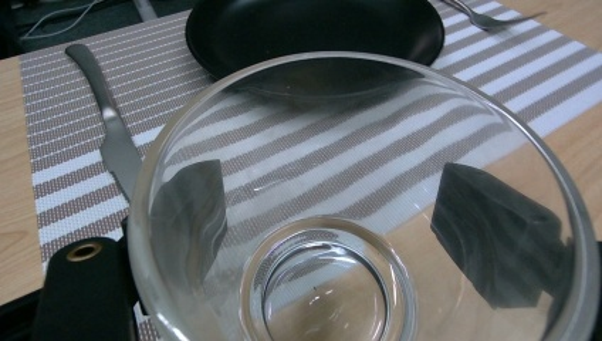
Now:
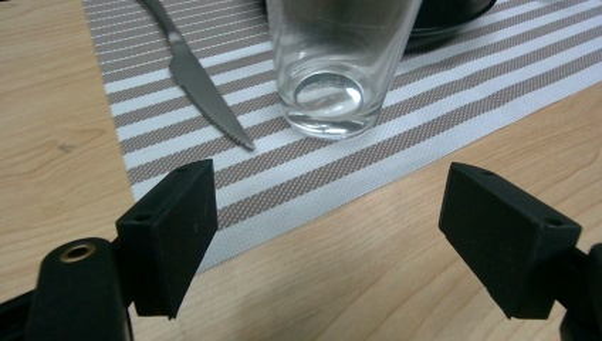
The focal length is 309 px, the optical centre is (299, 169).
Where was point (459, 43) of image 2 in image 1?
[408, 94]
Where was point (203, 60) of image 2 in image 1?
[138, 137]
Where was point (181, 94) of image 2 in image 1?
[110, 181]
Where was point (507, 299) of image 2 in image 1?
on the gripper
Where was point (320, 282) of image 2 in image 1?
out of view
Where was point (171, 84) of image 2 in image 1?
[101, 169]
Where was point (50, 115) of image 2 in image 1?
out of view
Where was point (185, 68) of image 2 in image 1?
[117, 150]
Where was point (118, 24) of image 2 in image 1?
[55, 97]
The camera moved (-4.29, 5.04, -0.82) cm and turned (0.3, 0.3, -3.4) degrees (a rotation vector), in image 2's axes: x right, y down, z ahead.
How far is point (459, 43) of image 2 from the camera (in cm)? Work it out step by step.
Match in image 1: (408, 94)
Lens distortion: small
Without the rotation = (408, 94) rotated by (-0.3, -0.3, 3.4) degrees = (410, 102)
Parallax in y = 102 - 43 = 59 px
Pixels from centre = 102 - 169 = -67 px
Depth = (focal length * move down - pixels from centre * move ahead) / parallax = (309 * 5.04 - (-67) * (-0.82)) / 59 = (1557.36 - 54.94) / 59 = 1502.42 / 59 = 25.5 cm
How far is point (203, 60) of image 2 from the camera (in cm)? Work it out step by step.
Match in image 1: (138, 137)
Lens distortion: small
Without the rotation = (138, 137) rotated by (-0.3, -0.3, 3.4) degrees = (138, 129)
Parallax in y = 129 - 60 = 69 px
Pixels from centre = 129 - 169 = -40 px
Depth = (focal length * move down - pixels from centre * move ahead) / parallax = (309 * 5.04 - (-40) * (-0.82)) / 69 = (1557.36 - 32.8) / 69 = 1524.56 / 69 = 22.1 cm
